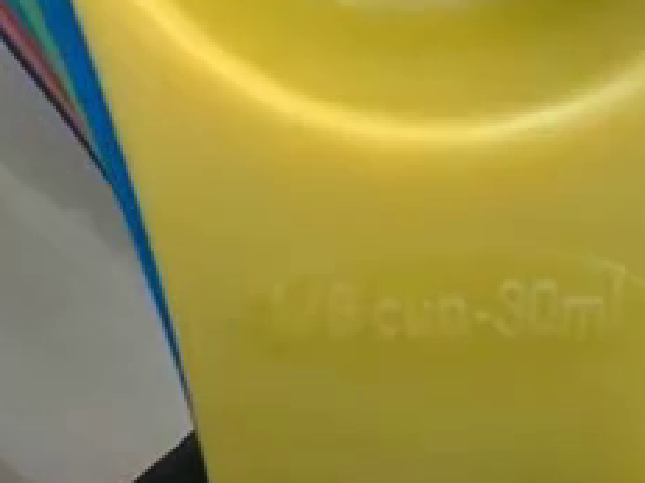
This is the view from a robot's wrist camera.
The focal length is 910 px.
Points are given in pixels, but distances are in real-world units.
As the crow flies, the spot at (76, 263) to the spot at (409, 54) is 13.2 centimetres.
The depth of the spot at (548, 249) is 6.1 centimetres.
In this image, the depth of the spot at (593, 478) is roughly 7.0 centimetres.
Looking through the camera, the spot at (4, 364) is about 19.0 centimetres away.
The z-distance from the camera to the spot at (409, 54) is 6.2 centimetres.
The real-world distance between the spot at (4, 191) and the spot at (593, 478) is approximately 13.8 centimetres.
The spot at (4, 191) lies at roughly 17.6 centimetres from the camera.
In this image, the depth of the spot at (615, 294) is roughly 6.2 centimetres.
